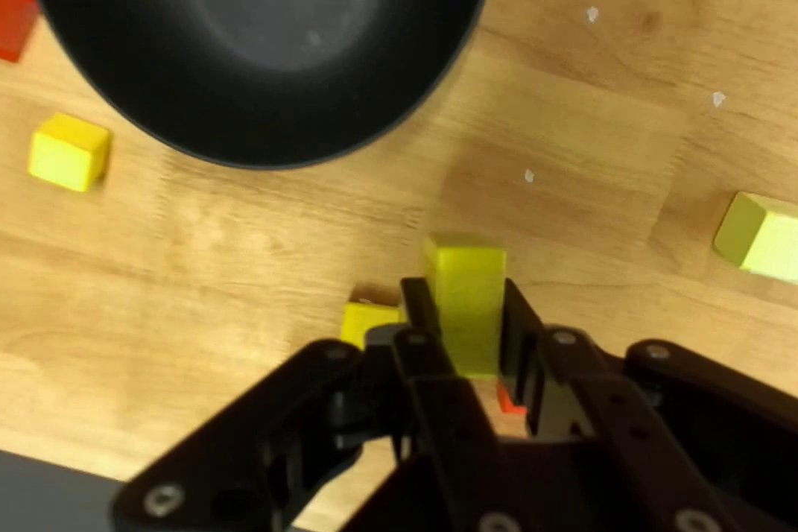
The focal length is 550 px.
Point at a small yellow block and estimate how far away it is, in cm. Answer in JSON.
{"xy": [68, 142], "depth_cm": 26.5}
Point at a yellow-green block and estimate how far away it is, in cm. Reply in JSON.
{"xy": [773, 241], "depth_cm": 24.8}
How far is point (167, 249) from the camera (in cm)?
29.9
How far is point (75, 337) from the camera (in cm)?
32.0
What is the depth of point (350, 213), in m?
0.287
